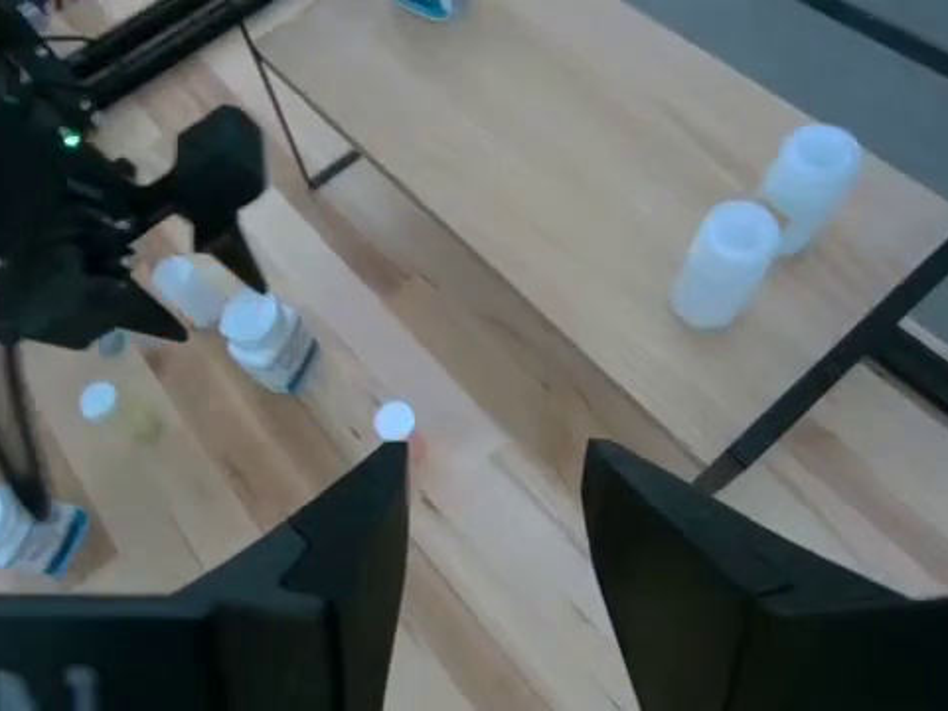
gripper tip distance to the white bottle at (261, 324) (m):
0.34
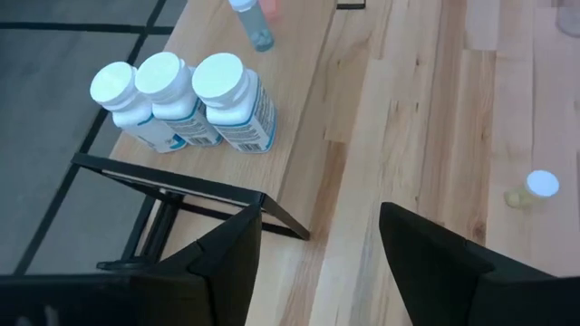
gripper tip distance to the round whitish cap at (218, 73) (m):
0.14
